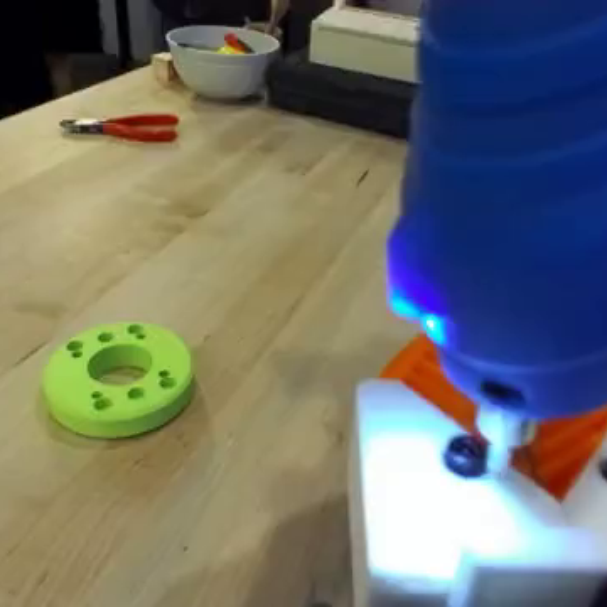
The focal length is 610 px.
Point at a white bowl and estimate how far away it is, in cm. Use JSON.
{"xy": [221, 61], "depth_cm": 78.2}
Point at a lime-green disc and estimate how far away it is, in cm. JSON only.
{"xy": [118, 378], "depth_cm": 38.9}
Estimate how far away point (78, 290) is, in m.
0.464
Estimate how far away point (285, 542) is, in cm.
31.2
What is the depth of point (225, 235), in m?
0.554
